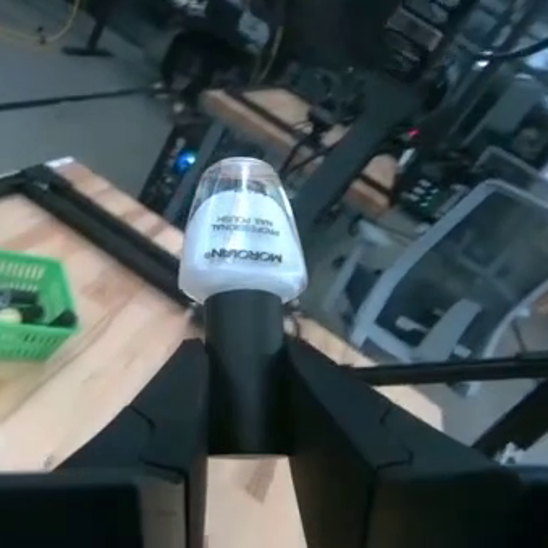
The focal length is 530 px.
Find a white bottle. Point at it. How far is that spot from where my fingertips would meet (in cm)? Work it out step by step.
Where the fingertips would meet: at (247, 353), depth ≈ 11.0 cm
White bottle: at (241, 249), depth ≈ 10.8 cm
Forward = object depth - fingertip depth = 10.8 - 11.0 = -0.2 cm
Right of the fingertips ≈ -0.1 cm
Down from the fingertips ≈ -2.2 cm
Total distance = sqrt(forward^2 + right^2 + down^2) = sqrt((-0.2)^2 + (-0.1)^2 + (-2.2)^2) = 2.2 cm
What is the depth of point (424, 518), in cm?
4.8
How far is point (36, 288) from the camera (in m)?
0.588
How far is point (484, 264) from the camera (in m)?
1.650
